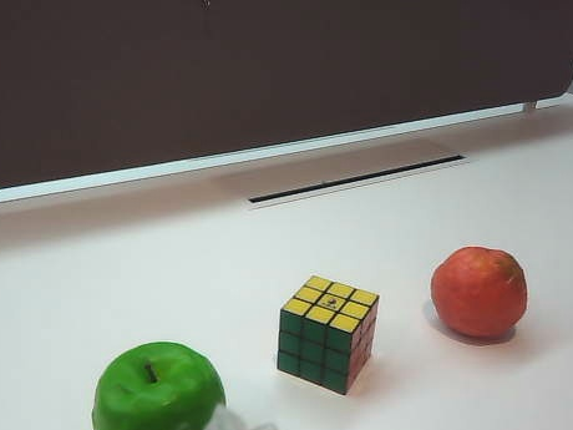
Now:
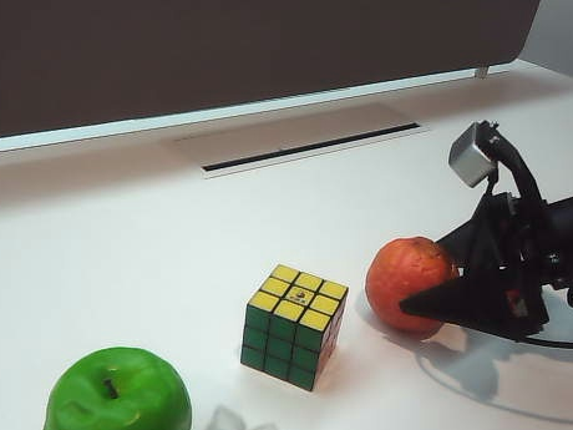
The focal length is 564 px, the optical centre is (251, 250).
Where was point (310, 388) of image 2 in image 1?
[344, 391]
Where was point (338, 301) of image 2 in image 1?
[368, 306]
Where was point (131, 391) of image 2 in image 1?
[169, 377]
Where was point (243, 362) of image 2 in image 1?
[280, 368]
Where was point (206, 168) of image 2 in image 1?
[252, 200]
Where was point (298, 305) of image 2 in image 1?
[329, 310]
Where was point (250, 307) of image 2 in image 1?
[284, 312]
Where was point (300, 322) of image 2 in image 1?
[330, 324]
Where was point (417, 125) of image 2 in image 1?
[462, 157]
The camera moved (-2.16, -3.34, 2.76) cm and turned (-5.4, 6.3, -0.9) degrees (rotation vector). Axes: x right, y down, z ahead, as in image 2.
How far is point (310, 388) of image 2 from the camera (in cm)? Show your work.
Same point in image 1: (344, 391)
Lens distortion: small
Without the rotation = (344, 391) rotated by (5.4, -6.3, 0.9) degrees = (278, 335)
Disparity in y = 335 - 388 = -53 px
Pixels from centre = 335 - 250 = 85 px
Depth = (focal length × move down - pixels from centre × move ahead) / disparity = (564 × (-3.34) - 85 × 2.76) / (-53) = (-1883.76 - 234.6) / (-53) = -2118.36 / (-53) = 40.0 cm
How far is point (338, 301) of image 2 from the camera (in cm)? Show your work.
Same point in image 1: (368, 306)
Lens distortion: small
Without the rotation = (368, 306) rotated by (5.4, -6.3, 0.9) degrees = (304, 253)
Disparity in y = 253 - 301 = -48 px
Pixels from centre = 253 - 250 = 3 px
Depth = (focal length × move down - pixels from centre × move ahead) / disparity = (564 × (-3.34) - 3 × 2.76) / (-48) = (-1883.76 - 8.28) / (-48) = -1892.04 / (-48) = 39.4 cm
